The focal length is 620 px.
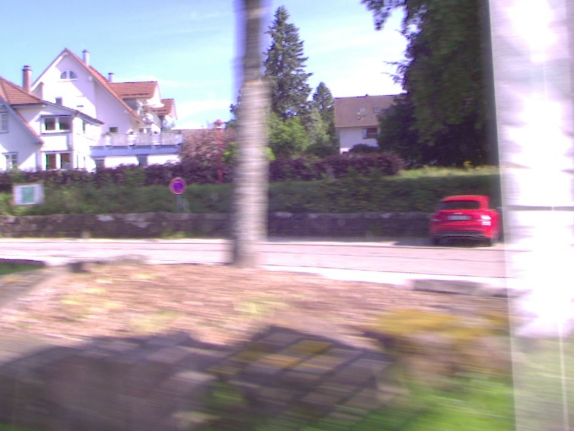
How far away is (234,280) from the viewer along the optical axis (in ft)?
16.4

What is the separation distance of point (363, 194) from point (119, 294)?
22354 mm

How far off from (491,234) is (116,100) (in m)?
50.4

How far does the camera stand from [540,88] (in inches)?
109

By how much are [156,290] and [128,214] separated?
20508 mm

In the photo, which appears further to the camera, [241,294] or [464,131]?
[464,131]

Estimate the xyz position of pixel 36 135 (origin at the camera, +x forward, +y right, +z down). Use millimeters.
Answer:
(43223, -17602, -5375)

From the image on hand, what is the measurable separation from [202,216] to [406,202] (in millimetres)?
8200

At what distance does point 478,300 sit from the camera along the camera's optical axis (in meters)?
4.82

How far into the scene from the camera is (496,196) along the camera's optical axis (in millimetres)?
24342

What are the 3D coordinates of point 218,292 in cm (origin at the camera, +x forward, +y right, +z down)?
(462, -51, 55)

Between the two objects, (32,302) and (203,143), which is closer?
(32,302)

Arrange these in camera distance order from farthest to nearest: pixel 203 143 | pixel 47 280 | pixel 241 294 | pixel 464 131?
pixel 464 131, pixel 203 143, pixel 47 280, pixel 241 294

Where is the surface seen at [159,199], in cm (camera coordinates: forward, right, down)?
(2697, -556, -69)

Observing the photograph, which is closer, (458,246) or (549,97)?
(549,97)

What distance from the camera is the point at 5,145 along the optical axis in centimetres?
4385

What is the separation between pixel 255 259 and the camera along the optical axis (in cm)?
564

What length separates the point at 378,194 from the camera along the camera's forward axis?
85.7 feet

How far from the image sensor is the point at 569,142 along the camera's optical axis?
9.95ft

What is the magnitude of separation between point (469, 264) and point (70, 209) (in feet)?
58.5

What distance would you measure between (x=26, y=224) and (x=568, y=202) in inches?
1006

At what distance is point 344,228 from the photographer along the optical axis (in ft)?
79.6

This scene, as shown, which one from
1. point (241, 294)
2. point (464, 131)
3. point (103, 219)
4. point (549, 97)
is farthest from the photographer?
point (464, 131)
